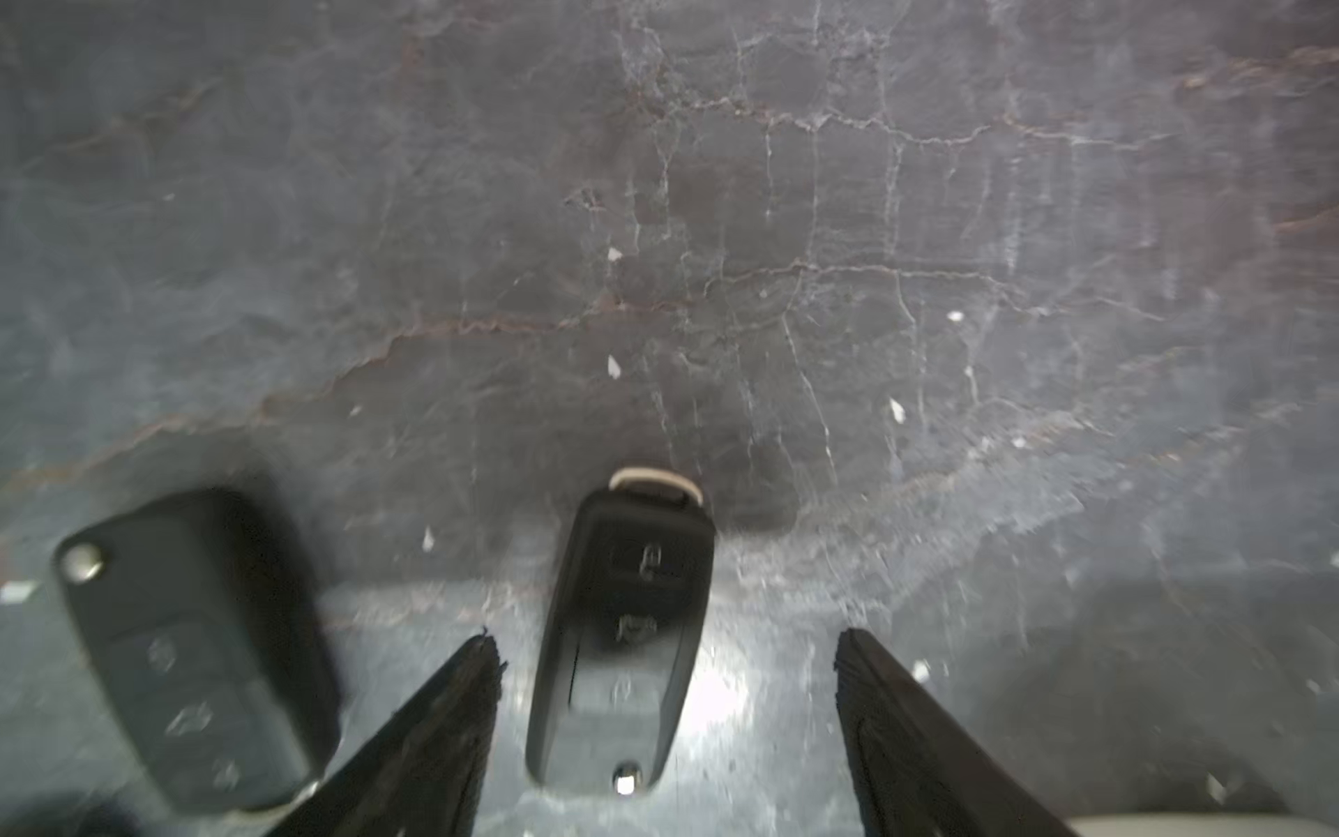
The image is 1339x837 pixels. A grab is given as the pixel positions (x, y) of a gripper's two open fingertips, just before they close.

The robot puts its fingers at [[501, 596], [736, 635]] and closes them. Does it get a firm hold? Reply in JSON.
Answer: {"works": true}

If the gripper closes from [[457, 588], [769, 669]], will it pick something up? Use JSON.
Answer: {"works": true}

